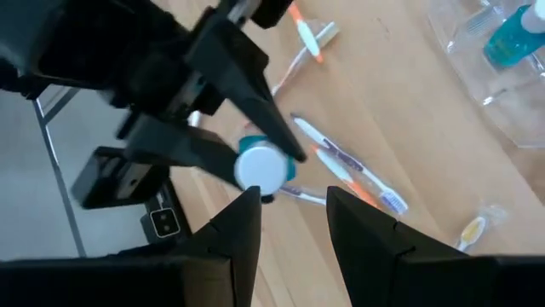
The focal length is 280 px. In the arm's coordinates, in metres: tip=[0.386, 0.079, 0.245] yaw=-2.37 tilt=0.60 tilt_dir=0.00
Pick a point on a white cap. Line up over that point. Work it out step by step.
White cap: pixel (261, 162)
Spot straight below the gripper: (372, 175)
Offset right in the picture ≈ -0.020 m
Offset up in the picture ≈ 0.014 m
Picture right, in the arm's axes = (cos(yaw), sin(yaw)) = (cos(-2.37), sin(-2.37)) = (-0.717, -0.697)
Picture up, in the arm's axes = (-sin(yaw), cos(yaw)) = (0.697, -0.717)
Move = offset right · picture right + offset up · picture up = -0.020 · (-0.717, -0.697) + 0.014 · (0.697, -0.717) = (0.024, 0.004) m
New position = tip + move = (0.386, 0.079) + (0.024, 0.004) = (0.410, 0.083) m
Length of the move = √(0.024² + 0.004²) = 0.024 m
Lined up before the move (within 0.02 m)? 0.024 ≥ 0.02, so no
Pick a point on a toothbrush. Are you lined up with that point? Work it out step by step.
Toothbrush: pixel (390, 197)
Spot straight below the gripper: (372, 175)
Offset right in the picture ≈ 0.019 m
Offset up in the picture ≈ -0.024 m
Picture right, in the arm's axes = (cos(yaw), sin(yaw)) = (cos(-2.37), sin(-2.37)) = (-0.717, -0.697)
Picture up, in the arm's axes = (-sin(yaw), cos(yaw)) = (0.697, -0.717)
Move = offset right · picture right + offset up · picture up = 0.019 · (-0.717, -0.697) + (-0.024) · (0.697, -0.717) = (-0.030, 0.004) m
New position = tip + move = (0.386, 0.079) + (-0.030, 0.004) = (0.356, 0.083) m
Length of the move = √((-0.030)² + 0.004²) = 0.030 m
Lined up (within 0.02 m)? 0.030 ≥ 0.02, so no
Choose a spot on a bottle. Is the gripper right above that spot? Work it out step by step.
Bottle: pixel (517, 38)
Spot straight below the gripper: (372, 175)
Offset right in the picture ≈ 0.126 m
Offset up in the picture ≈ 0.121 m
Picture right, in the arm's axes = (cos(yaw), sin(yaw)) = (cos(-2.37), sin(-2.37)) = (-0.717, -0.697)
Picture up, in the arm's axes = (-sin(yaw), cos(yaw)) = (0.697, -0.717)
Move = offset right · picture right + offset up · picture up = 0.126 · (-0.717, -0.697) + 0.121 · (0.697, -0.717) = (-0.006, -0.175) m
New position = tip + move = (0.386, 0.079) + (-0.006, -0.175) = (0.380, -0.096) m
Length of the move = √((-0.006)² + (-0.175)²) = 0.175 m
Lined up (within 0.02 m)? 0.175 ≥ 0.02, so no
